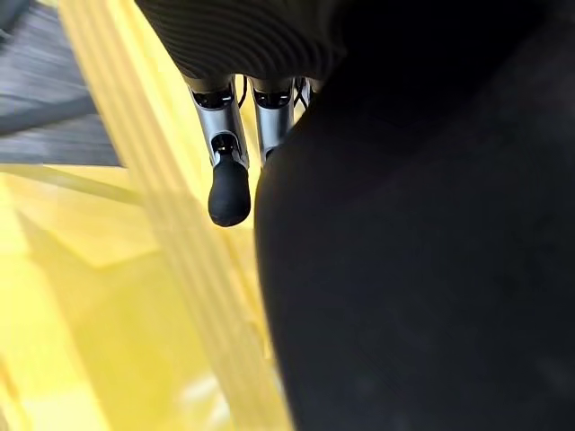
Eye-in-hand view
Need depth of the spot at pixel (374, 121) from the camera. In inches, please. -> 2.3 in from the camera.
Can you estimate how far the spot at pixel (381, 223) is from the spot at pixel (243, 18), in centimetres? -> Around 5.3 cm, point to point.
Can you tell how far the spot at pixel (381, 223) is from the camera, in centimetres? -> 5.9 cm, roughly.
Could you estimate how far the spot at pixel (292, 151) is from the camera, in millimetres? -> Estimated at 76 mm.
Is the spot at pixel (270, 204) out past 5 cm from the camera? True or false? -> True
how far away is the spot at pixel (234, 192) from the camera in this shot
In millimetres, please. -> About 118 mm.
